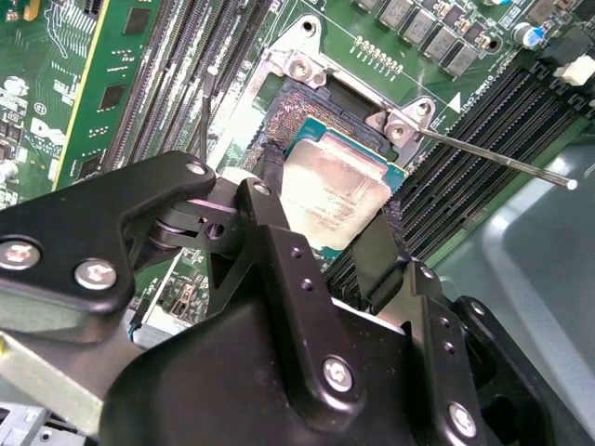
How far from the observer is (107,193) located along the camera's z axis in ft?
0.263

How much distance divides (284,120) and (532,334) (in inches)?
4.97

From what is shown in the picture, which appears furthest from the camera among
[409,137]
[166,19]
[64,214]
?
[409,137]

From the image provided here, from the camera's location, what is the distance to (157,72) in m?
0.144

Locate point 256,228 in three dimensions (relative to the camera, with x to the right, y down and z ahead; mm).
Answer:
(-10, 2, 93)

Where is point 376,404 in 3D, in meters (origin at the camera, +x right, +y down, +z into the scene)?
(0.015, 0.034, 0.068)

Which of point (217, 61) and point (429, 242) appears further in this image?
point (429, 242)

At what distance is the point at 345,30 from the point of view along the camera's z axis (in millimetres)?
135

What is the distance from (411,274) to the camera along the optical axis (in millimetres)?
118

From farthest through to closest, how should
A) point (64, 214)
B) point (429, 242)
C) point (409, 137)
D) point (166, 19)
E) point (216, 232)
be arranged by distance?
point (429, 242), point (409, 137), point (166, 19), point (216, 232), point (64, 214)

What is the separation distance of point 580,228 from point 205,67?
158 millimetres

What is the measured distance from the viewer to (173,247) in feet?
0.352

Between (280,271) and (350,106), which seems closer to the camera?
(280,271)

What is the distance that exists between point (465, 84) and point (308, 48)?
0.063 m

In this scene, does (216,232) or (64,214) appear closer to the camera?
(64,214)

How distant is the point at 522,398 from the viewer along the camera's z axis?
0.290 feet

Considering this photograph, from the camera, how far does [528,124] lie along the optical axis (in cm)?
14.9

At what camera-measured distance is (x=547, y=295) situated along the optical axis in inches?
5.44

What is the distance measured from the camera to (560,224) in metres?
0.149

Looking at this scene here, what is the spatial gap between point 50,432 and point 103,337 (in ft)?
0.521

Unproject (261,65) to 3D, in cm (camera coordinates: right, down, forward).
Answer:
(-1.3, -6.1, 14.3)

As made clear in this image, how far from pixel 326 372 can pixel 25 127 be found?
0.176 meters

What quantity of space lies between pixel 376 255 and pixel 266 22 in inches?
3.74
